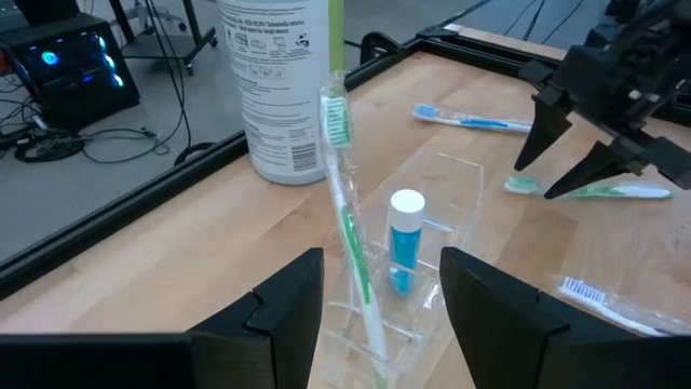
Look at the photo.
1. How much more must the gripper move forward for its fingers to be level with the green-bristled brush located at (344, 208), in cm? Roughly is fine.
About 10 centimeters, forward only.
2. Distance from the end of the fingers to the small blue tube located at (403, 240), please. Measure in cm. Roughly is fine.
About 13 centimeters from the small blue tube located at (403, 240).
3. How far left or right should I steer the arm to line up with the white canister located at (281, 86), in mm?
Best guess: 69 millimeters to the left.
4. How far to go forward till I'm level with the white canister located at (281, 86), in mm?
218 millimeters along the approach axis.
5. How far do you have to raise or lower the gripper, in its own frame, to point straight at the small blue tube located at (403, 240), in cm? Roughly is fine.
The up/down offset of the small blue tube located at (403, 240) from the tool axis, in the tool frame, is 5 centimeters down.
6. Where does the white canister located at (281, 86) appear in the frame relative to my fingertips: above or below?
In the frame, the white canister located at (281, 86) is above the fingertips.
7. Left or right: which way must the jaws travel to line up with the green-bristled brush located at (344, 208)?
The answer is left.
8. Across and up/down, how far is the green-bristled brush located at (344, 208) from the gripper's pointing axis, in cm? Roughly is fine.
To line the gripper up with the green-bristled brush located at (344, 208) in its own frame, it should move 1 centimeter to the left and 2 centimeters down.
